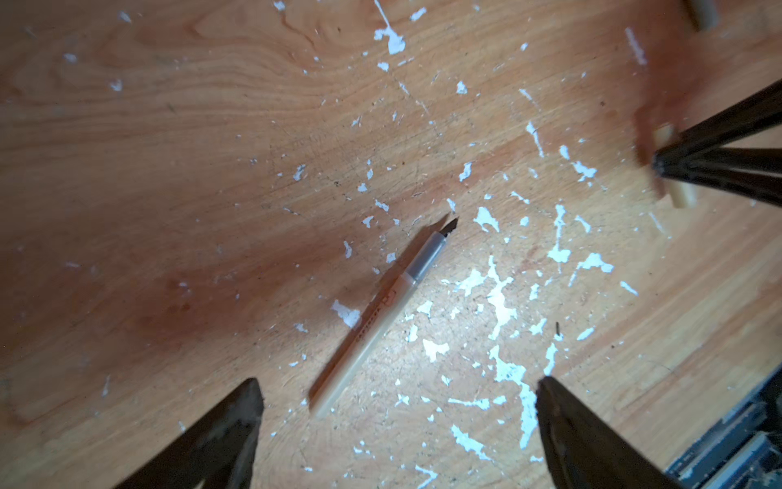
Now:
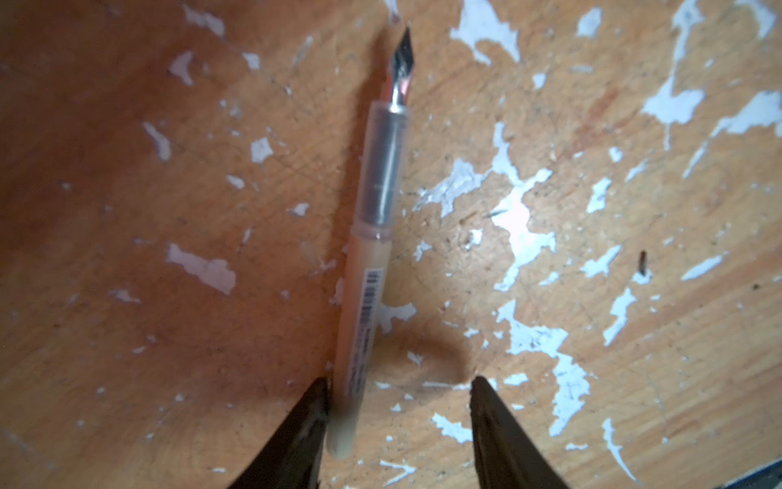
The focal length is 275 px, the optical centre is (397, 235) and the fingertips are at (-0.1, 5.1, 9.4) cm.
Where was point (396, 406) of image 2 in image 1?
[431, 417]
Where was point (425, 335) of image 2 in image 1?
[452, 365]
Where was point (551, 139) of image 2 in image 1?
[512, 264]
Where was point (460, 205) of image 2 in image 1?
[473, 291]
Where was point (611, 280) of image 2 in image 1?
[544, 337]
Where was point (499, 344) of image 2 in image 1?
[490, 374]
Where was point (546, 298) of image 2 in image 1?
[513, 346]
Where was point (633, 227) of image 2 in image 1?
[551, 309]
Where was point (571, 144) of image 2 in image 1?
[520, 267]
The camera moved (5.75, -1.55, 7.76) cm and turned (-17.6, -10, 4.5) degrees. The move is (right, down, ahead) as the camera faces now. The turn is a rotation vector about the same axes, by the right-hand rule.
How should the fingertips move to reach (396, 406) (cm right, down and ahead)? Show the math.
Match in image 1: (431, 417)
Lens distortion: small
Without the rotation = (431, 417) rotated by (17.6, 10, -4.5) degrees = (483, 313)
Parallax in y = 313 - 406 = -93 px
Pixels from centre = 313 - 235 = 78 px
Depth = (focal length * move down - pixels from centre * move ahead) / parallax = (275 * (-1.55) - 78 * 7.76) / (-93) = (-426.25 - 605.28) / (-93) = -1031.53 / (-93) = 11.1 cm
Right of the camera: about 0.0 cm
Down from the camera: about 6.5 cm
Offset = (right, down, depth) - fingertips = (0.0, 6.5, 11.1) - (-0.1, 5.1, 9.4) = (0.1, 1.4, 1.7) cm
Between the fingers? no
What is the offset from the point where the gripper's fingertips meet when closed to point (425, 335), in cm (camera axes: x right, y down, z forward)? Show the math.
Match in image 1: (452, 365)
Lens distortion: small
Without the rotation = (452, 365) rotated by (17.6, 10, -4.5) degrees = (504, 270)
Parallax in x = 504 - 425 = 79 px
Pixels from centre = 504 - 397 = 107 px
Depth = (focal length * move right - pixels from centre * move ahead) / parallax = (275 * 5.75 - 107 * 7.76) / 79 = (1581.25 - 830.32) / 79 = 750.93 / 79 = 9.5 cm
Right of the camera: about 0.9 cm
Down from the camera: about 3.2 cm
Offset = (right, down, depth) - fingertips = (0.9, 3.2, 9.5) - (-0.1, 5.1, 9.4) = (1.0, -1.9, 0.1) cm
Between the fingers? maybe
